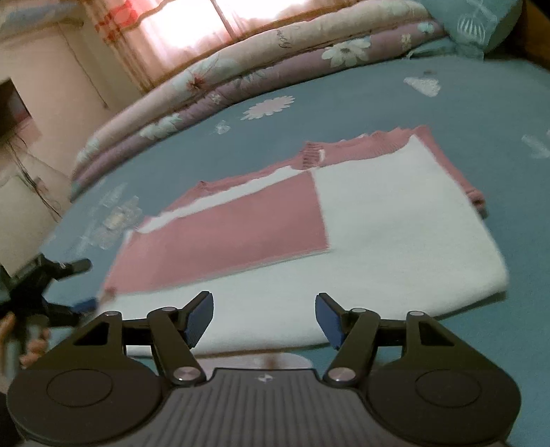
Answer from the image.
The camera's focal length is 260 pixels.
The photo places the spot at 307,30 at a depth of 645mm.
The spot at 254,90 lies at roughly 776mm from the camera.
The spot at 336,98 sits 509mm from the camera.
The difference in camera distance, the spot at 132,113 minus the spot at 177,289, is 607mm.
